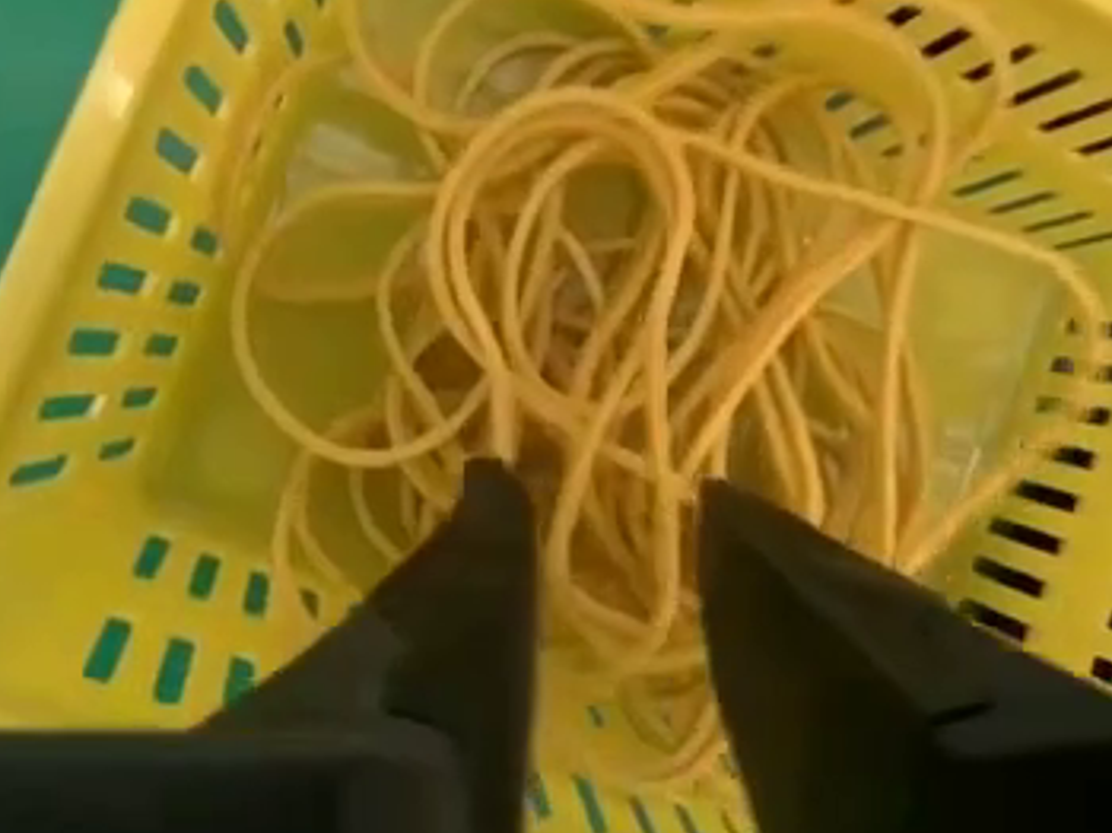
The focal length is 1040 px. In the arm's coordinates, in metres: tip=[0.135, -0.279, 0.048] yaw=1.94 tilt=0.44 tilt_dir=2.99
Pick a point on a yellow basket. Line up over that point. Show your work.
Yellow basket: at (65, 602)
Where the gripper would land: (582, 491)
Offset right in the picture ~ -0.059 m
Offset up in the picture ~ -0.011 m
Picture right, in the arm's axes = (cos(yaw), sin(yaw)) = (cos(1.94), sin(1.94)) = (-0.361, 0.933)
Picture up, in the arm's axes = (-sin(yaw), cos(yaw)) = (-0.933, -0.361)
Move = offset right * picture right + offset up * picture up = -0.059 * (-0.361, 0.933) + (-0.011) * (-0.933, -0.361) = (0.032, -0.051) m
Goal = tip + move = (0.135, -0.279) + (0.032, -0.051) = (0.167, -0.330) m
Length of the move = sqrt(0.032**2 + (-0.051)**2) = 0.060 m
Lined up before the move (within 0.02 m)? 0.060 >= 0.02, so no
